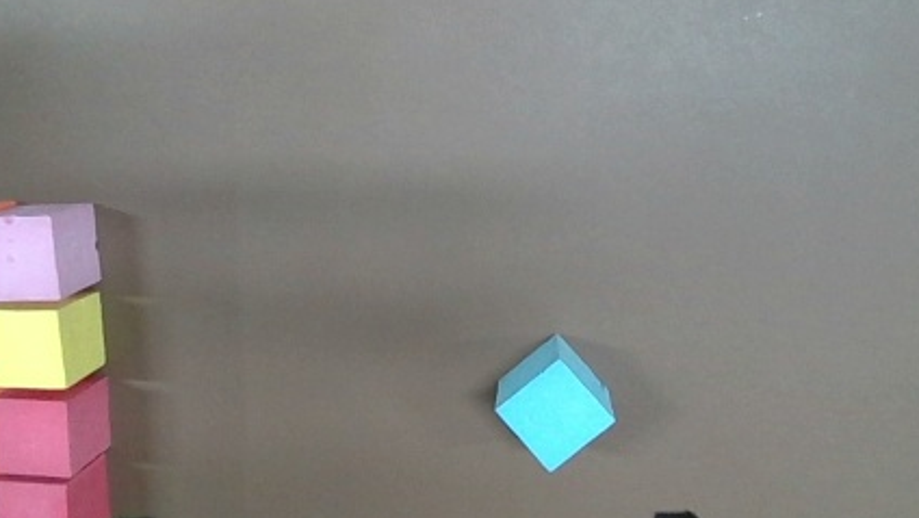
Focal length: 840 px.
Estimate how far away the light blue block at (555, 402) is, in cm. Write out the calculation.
Actual size ≈ 6.9 cm
Edge pixels: (518, 435), (592, 371)
Size in the image = √((592 - 518)² + (435 - 371)²) = 98 px
Distance = focal length · actual size / size in the image = 840 · 6.9 / 98 = 59.1 cm
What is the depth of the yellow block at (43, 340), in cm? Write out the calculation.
Actual size ≈ 6.2 cm
Edge pixels: (40, 305), (48, 389)
Size in the image = √((48 - 40)² + (389 - 305)²) = 84 px
Distance = focal length · actual size / size in the image = 840 · 6.2 / 84 = 62.0 cm
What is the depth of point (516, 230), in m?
0.61
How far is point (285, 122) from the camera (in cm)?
61.9
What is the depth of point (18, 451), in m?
0.62
